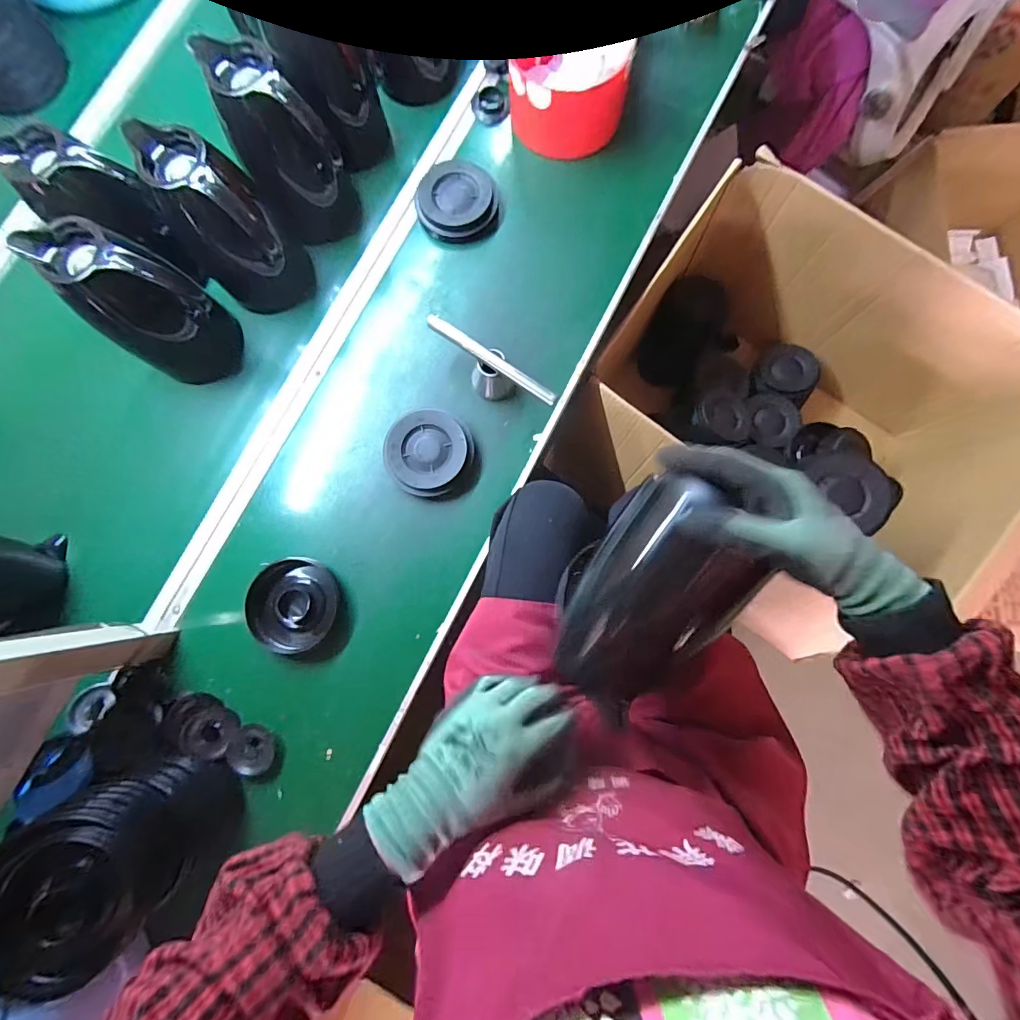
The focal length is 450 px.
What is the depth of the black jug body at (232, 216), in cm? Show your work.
Endpoints: (135, 119), (289, 311)
Actual size ~ 31.3 cm
Size in the image = sqrt((289 - 135)**2 + (311 - 119)**2) = 246 px
Distance = focal length * actual size / size in the image = 450 * 31.3 / 246 = 57.3 cm
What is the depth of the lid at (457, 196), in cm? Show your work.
Endpoints: (414, 204), (499, 204)
Actual size ~ 12.6 cm
Size in the image = 499 - 414 = 85 px
Distance = focal length * actual size / size in the image = 450 * 12.6 / 85 = 66.7 cm
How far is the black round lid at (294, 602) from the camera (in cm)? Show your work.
Endpoints: (293, 558), (294, 659)
Actual size ~ 13.4 cm
Size in the image = sqrt((294 - 293)**2 + (659 - 558)**2) = 101 px
Distance = focal length * actual size / size in the image = 450 * 13.4 / 101 = 59.7 cm
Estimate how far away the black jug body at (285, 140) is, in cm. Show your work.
Endpoints: (206, 36), (334, 243)
Actual size ~ 32.1 cm
Size in the image = sqrt((334 - 206)**2 + (243 - 36)**2) = 243 px
Distance = focal length * actual size / size in the image = 450 * 32.1 / 243 = 59.4 cm
